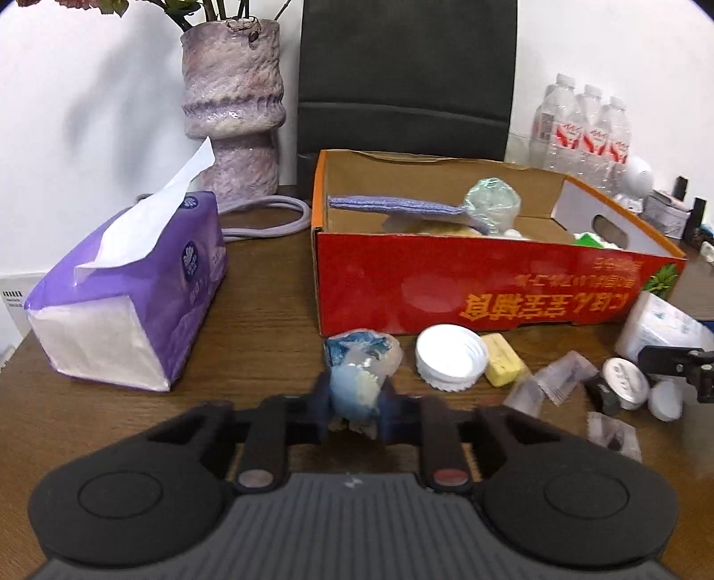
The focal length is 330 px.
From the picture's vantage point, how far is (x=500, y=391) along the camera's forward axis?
6.77 inches

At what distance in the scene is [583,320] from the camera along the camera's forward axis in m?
0.214

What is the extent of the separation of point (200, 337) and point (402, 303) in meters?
0.131

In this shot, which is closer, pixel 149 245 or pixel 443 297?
pixel 149 245

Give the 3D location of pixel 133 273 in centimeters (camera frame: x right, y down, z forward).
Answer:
(-10.3, -1.2, 13.0)

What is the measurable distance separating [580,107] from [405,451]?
573mm

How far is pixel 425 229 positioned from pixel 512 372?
10.0cm

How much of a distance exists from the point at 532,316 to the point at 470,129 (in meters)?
0.254

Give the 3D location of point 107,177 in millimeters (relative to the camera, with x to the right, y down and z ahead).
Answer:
(-449, -222, 454)

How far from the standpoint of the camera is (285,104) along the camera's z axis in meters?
0.403

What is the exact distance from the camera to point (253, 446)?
0.071 m

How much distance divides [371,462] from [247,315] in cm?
13.2

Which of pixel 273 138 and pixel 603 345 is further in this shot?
pixel 273 138

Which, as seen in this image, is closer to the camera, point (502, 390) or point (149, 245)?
point (149, 245)

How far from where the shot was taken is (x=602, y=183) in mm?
443

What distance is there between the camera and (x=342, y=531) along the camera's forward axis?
45 millimetres

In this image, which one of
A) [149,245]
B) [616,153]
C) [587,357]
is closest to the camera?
[149,245]

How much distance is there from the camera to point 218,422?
8.0 cm

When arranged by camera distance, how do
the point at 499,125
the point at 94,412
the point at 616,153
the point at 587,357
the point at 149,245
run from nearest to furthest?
the point at 149,245 < the point at 94,412 < the point at 587,357 < the point at 499,125 < the point at 616,153

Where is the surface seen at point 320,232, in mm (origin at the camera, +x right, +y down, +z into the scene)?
(-17, -34, 167)

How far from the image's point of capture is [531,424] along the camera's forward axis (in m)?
0.078

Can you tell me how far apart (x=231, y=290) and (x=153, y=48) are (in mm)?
456

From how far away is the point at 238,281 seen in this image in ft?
0.840
